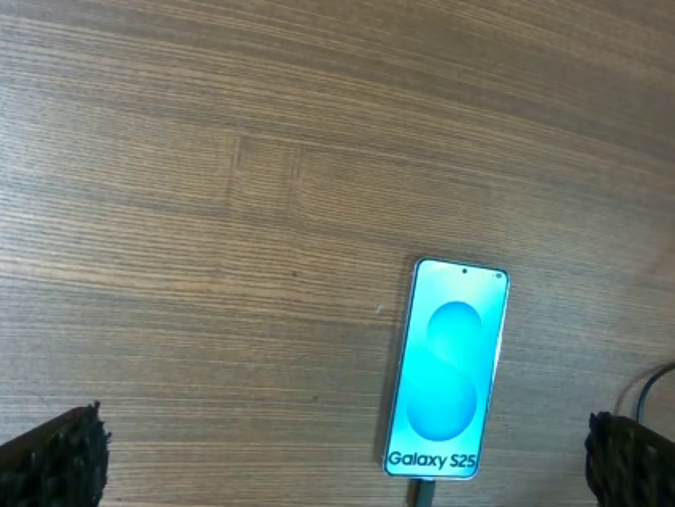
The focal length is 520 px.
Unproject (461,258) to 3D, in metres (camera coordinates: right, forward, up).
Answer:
(0.085, 0.349, -0.003)

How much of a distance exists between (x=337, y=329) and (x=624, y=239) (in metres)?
0.234

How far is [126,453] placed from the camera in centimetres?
30.0

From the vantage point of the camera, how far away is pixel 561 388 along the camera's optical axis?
37.5 centimetres

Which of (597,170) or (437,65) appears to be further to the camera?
(597,170)

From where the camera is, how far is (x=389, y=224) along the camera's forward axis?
0.335 metres

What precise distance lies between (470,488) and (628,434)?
309 mm

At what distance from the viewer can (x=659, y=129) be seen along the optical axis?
389 millimetres

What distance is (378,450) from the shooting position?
340 mm

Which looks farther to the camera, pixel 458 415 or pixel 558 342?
pixel 558 342

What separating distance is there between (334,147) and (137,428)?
204 mm

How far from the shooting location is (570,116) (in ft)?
1.206

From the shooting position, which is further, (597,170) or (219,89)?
(597,170)

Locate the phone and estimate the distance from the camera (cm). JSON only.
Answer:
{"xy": [443, 377], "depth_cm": 34.1}

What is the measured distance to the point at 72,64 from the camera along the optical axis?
0.285 m

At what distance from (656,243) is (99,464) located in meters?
0.421

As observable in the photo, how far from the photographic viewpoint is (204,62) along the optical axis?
0.991 feet

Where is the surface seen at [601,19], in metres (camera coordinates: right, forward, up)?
(0.194, 0.371, 0.172)
